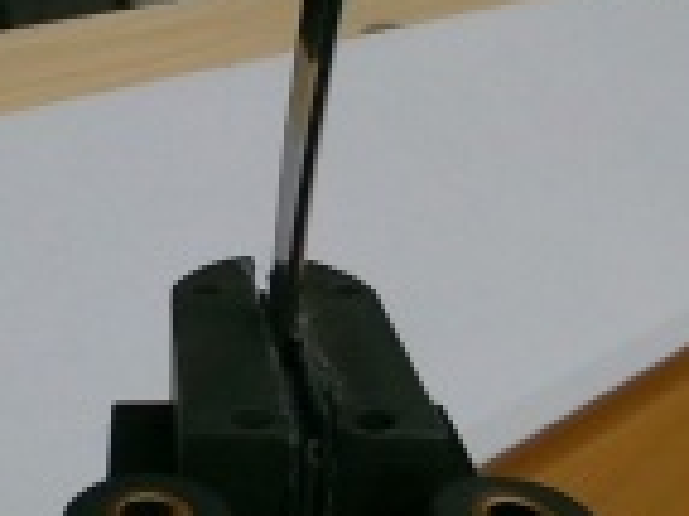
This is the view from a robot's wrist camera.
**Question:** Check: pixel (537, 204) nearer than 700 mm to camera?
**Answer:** Yes

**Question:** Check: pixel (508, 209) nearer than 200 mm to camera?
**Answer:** No

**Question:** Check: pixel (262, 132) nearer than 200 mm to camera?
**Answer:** No

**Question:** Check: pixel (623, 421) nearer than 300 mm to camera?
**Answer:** No

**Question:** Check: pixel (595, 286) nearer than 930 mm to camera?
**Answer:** Yes

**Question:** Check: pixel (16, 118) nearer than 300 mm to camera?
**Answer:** No

